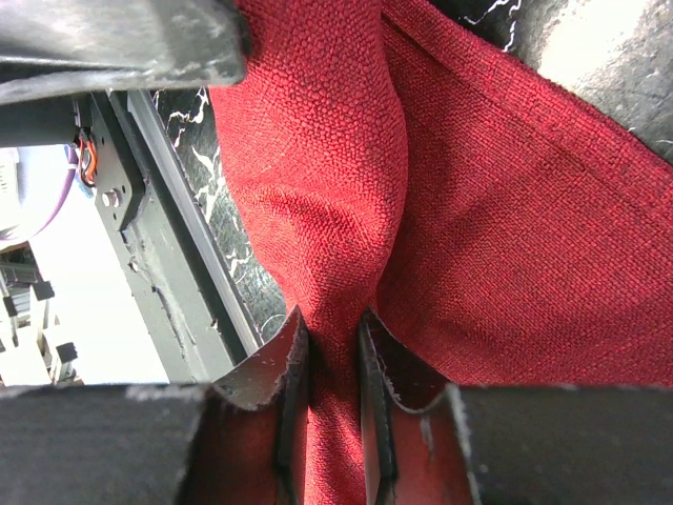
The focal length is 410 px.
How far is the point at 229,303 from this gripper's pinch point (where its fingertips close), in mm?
111

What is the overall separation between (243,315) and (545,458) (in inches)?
8.44

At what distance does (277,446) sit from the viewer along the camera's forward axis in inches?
2.72

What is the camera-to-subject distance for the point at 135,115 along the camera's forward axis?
0.266m

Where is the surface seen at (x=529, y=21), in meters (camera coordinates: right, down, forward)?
(0.044, -0.055, 0.096)

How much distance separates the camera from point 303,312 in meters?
0.118

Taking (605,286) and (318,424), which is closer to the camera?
(605,286)

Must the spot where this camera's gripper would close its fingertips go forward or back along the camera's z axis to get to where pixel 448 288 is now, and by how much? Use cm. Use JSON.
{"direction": "back", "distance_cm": 2.6}

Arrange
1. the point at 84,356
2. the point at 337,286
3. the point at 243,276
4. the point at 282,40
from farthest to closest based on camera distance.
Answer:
the point at 84,356 > the point at 243,276 > the point at 337,286 > the point at 282,40

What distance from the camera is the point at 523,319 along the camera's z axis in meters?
0.111

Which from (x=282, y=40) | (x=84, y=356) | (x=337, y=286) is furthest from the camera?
(x=84, y=356)

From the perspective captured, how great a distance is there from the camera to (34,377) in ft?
2.676

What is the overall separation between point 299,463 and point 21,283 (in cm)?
249.2

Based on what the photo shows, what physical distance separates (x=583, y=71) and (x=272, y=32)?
6.9 cm

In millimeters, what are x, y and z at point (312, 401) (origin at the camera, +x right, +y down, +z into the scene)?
(-8, 43, 124)

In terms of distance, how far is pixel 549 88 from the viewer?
9.4 centimetres

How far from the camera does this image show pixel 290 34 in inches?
3.36

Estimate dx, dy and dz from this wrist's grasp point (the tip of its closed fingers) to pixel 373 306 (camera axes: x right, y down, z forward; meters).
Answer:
(0.012, -0.004, -0.021)

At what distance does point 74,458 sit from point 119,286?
39.7 centimetres

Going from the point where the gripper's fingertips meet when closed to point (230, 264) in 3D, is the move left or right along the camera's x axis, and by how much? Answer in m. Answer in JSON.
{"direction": "left", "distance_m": 0.059}

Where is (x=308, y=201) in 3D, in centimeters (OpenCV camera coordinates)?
(-0.8, -1.4, 10.7)

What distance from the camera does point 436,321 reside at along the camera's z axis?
0.422 ft

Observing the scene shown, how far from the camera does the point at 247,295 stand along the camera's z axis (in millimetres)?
221

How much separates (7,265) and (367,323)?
8.880ft

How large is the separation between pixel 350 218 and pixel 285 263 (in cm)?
2.3

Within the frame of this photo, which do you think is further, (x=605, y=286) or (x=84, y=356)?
(x=84, y=356)

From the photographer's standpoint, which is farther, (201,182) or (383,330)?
(201,182)
